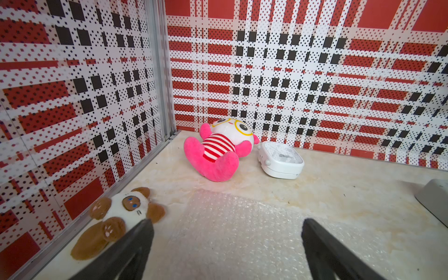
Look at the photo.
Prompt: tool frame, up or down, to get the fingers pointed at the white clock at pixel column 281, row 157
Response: Down.

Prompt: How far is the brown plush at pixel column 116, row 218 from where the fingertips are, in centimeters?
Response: 19.9 cm.

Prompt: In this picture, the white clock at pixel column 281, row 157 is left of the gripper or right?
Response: Right.

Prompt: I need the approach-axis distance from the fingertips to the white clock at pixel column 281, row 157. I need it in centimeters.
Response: 23.0 cm.

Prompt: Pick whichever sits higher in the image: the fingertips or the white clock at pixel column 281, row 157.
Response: The white clock at pixel column 281, row 157.

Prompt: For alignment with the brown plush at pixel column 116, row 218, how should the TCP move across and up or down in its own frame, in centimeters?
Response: 15.0 cm left, then 10.0 cm down.

